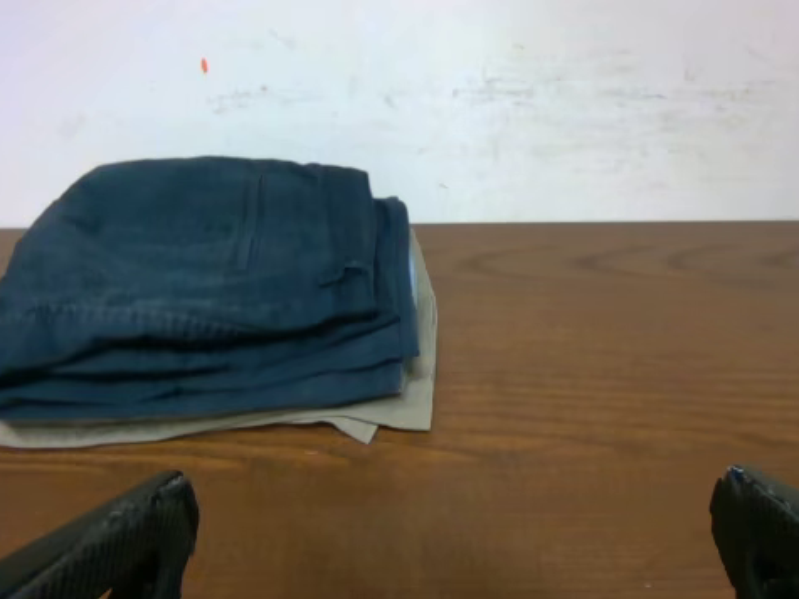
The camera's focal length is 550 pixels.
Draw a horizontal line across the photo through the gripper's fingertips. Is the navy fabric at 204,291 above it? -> yes
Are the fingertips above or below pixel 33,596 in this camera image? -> above
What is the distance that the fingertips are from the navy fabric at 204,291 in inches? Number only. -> 10.5
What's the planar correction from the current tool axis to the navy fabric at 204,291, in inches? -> left: 5.8 / down: 2.4
